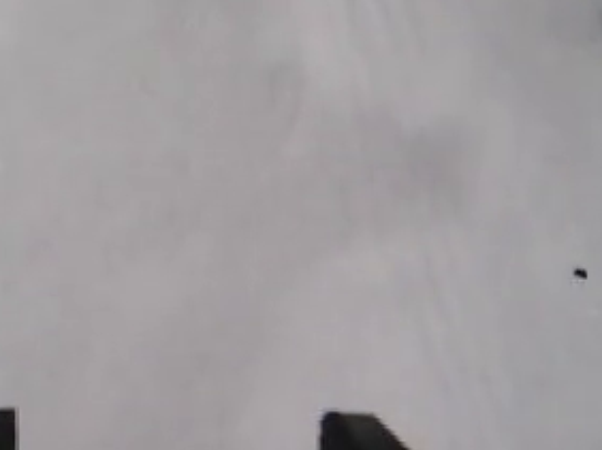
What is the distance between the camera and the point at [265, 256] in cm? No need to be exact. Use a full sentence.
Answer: The range from the camera to the point at [265, 256] is 28 cm.
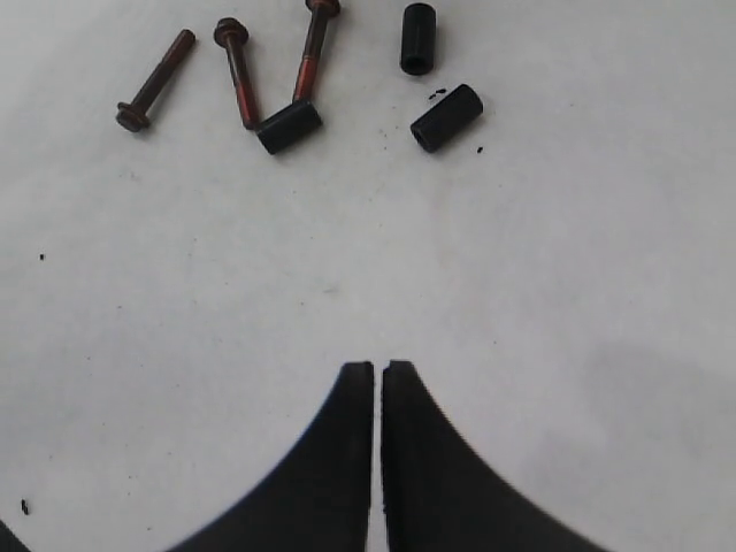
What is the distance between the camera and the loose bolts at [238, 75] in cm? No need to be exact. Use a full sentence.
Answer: The range from the camera to the loose bolts at [238, 75] is 33 cm.
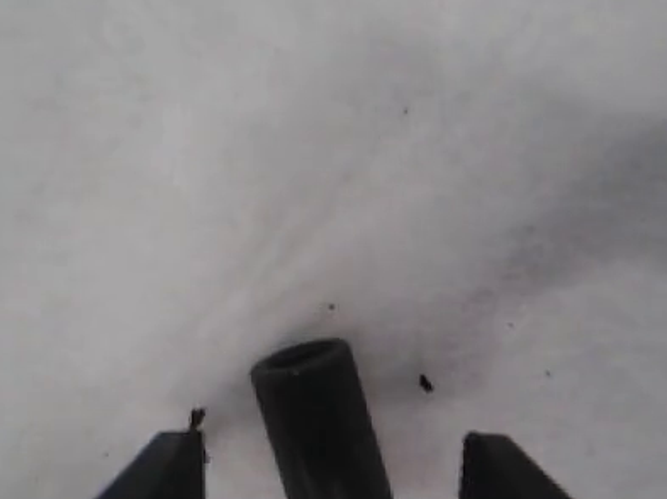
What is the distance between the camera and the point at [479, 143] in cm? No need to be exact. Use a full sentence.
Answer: The range from the camera to the point at [479, 143] is 16 cm.
